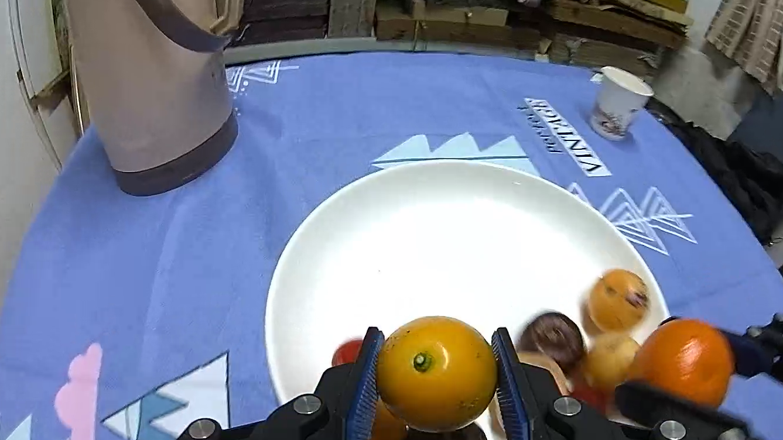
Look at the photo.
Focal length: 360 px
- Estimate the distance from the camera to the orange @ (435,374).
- 3.6 inches
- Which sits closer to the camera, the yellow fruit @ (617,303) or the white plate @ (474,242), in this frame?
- the yellow fruit
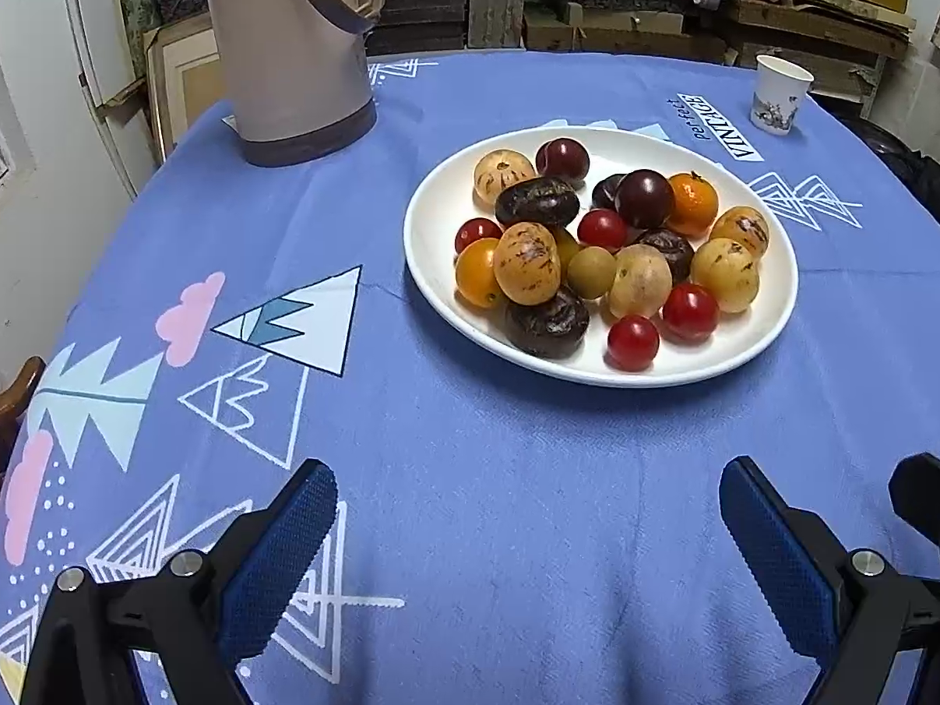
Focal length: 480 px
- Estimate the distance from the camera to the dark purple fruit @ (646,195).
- 11.5 inches
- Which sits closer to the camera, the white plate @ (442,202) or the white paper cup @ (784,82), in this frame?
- the white plate
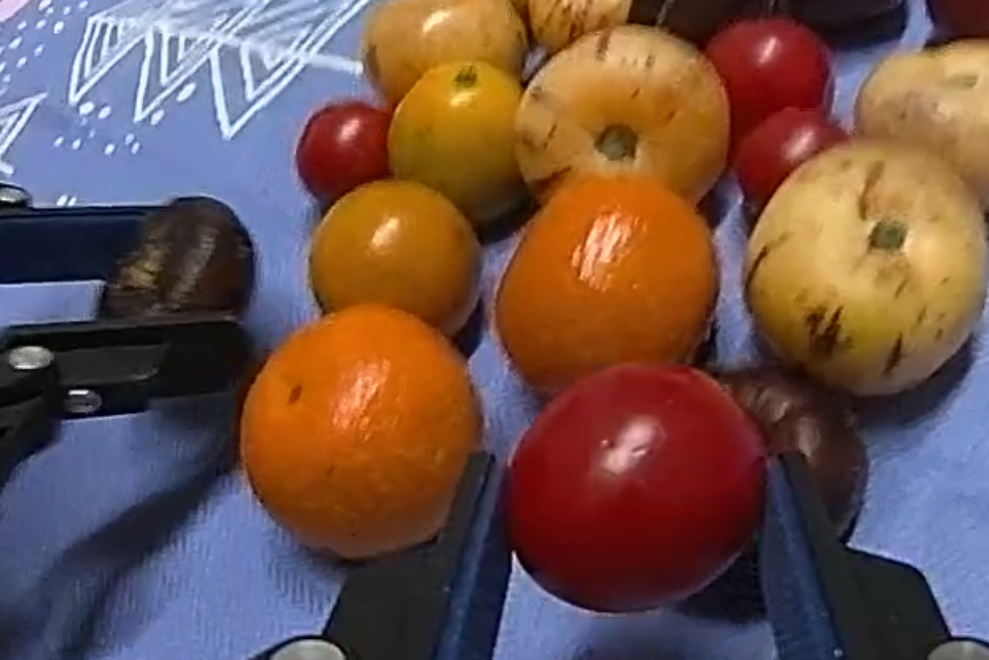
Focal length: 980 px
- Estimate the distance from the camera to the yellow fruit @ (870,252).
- 6.4 inches
